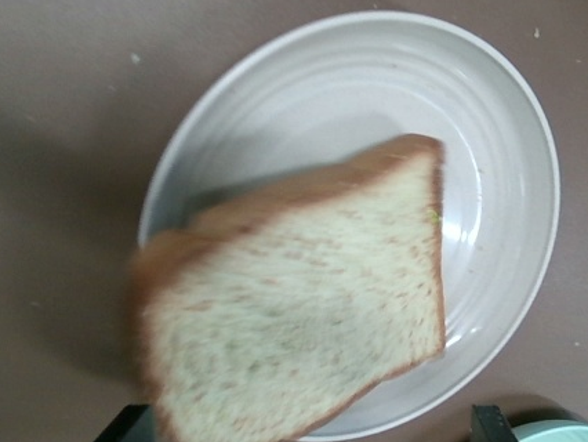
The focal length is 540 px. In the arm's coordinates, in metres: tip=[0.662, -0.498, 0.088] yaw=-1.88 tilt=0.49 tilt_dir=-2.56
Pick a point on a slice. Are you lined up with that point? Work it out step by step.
Slice: pixel (296, 296)
Spot straight below the gripper: (274, 336)
Offset right in the picture ≈ 0.011 m
Offset up in the picture ≈ 0.013 m
Picture right, in the arm's axes = (cos(yaw), sin(yaw)) = (cos(-1.88), sin(-1.88)) = (-0.304, -0.953)
Picture up, in the arm's axes = (-sin(yaw), cos(yaw)) = (0.953, -0.304)
Move = offset right * picture right + offset up * picture up = 0.011 * (-0.304, -0.953) + 0.013 * (0.953, -0.304) = (0.009, -0.014) m
Goal = tip + move = (0.662, -0.498) + (0.009, -0.014) = (0.671, -0.512) m
Length of the move = sqrt(0.009^2 + (-0.014)^2) = 0.017 m
Lined up (within 0.02 m)? 0.017 < 0.02, so yes
